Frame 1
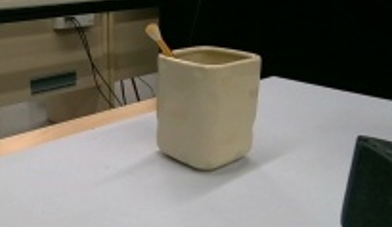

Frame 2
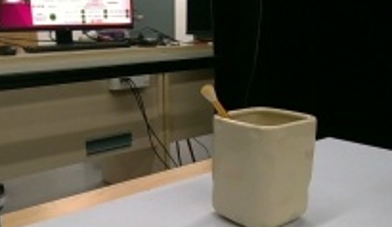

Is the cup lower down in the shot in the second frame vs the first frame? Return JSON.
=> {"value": "yes"}
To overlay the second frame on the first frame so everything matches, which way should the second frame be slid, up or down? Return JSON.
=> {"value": "up"}
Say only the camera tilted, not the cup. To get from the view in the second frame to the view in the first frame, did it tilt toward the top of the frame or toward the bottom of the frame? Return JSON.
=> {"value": "toward the bottom of the frame"}
